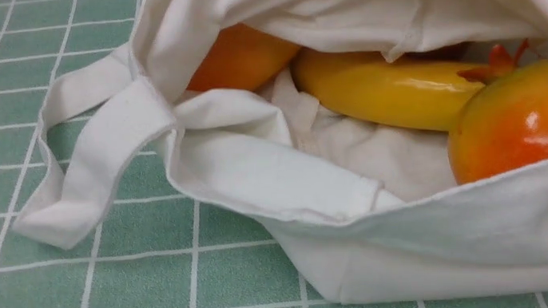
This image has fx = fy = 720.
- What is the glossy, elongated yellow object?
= It appears to be an artificial fruit, possibly a banana or a mango.
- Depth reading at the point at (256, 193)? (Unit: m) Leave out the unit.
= 0.298
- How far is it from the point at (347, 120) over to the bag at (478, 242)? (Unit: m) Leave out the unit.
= 0.151
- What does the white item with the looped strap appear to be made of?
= It appears to be made of woven fabric, such as cotton canvas.
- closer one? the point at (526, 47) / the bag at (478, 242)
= bag at (478, 242)
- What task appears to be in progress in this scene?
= Packing or unpacking a bag.
